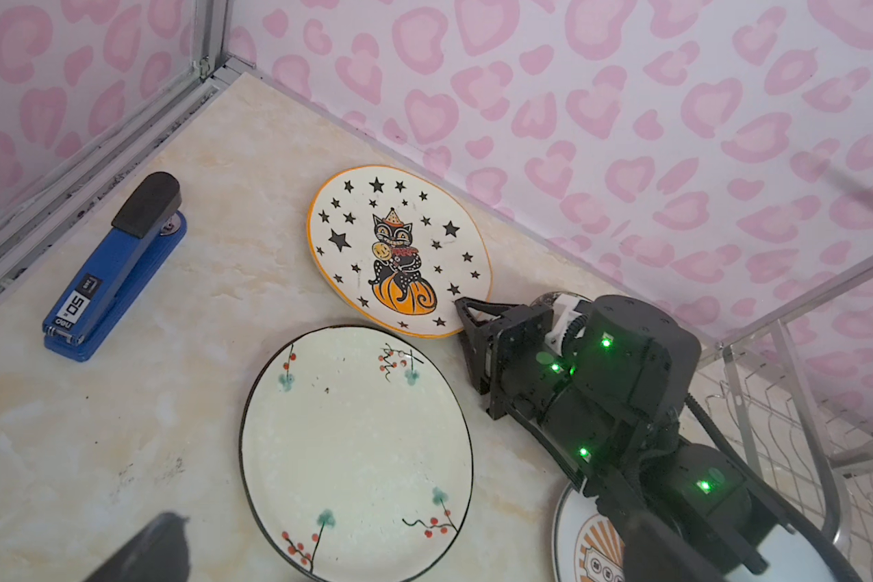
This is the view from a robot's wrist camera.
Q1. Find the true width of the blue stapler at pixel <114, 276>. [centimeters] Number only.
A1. 5.0

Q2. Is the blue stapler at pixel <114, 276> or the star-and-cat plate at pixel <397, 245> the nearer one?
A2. blue stapler

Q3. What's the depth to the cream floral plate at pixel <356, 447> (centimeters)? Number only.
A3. 39.1

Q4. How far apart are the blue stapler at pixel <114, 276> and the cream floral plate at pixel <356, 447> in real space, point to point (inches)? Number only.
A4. 8.9

